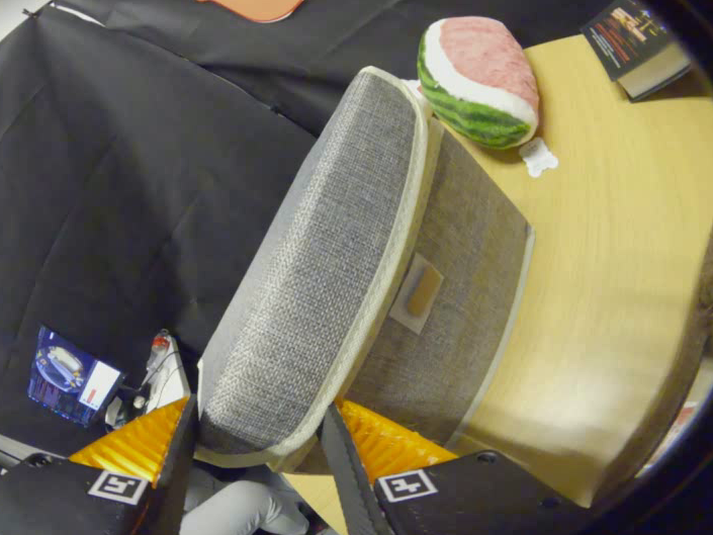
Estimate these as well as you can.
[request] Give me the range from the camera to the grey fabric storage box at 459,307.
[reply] 20.5 cm.
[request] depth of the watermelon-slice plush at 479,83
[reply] 28.2 cm.
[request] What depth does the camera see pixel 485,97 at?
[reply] 28.0 cm.
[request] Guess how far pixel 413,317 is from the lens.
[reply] 17.4 cm.
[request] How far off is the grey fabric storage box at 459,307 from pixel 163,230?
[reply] 95.6 cm.
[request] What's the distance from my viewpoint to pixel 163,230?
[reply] 87.7 cm.
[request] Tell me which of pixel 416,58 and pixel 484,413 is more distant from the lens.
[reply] Pixel 416,58.
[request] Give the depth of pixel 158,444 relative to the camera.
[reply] 7.5 cm.
